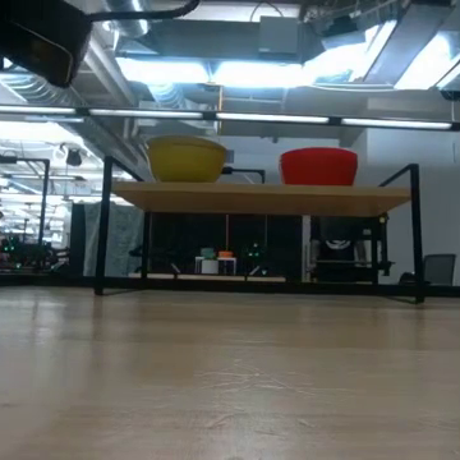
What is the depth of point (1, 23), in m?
0.251
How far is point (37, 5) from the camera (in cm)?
25.2
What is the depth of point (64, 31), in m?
0.258
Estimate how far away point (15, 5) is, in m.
0.245
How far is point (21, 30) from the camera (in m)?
0.253
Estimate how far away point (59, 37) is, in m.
0.255
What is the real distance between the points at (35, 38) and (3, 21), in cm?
1.8
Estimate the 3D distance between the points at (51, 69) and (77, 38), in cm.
3.4
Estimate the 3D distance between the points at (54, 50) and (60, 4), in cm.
2.8
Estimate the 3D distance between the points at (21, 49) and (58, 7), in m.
0.038
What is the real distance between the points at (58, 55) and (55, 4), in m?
0.029
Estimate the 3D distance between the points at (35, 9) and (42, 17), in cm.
0.6
